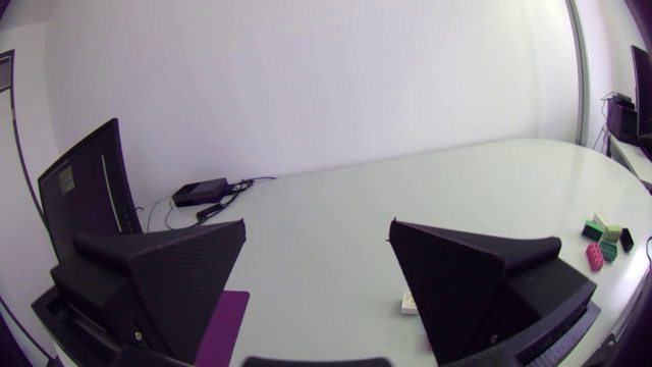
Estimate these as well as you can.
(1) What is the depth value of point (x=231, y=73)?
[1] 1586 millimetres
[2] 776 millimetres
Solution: 2
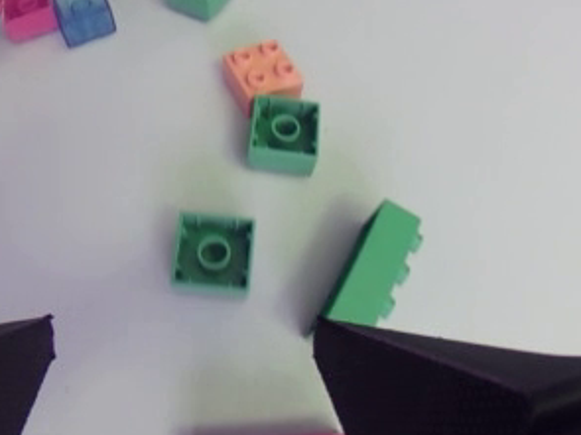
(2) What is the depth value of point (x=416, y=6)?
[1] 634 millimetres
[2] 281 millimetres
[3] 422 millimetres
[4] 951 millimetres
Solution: 2
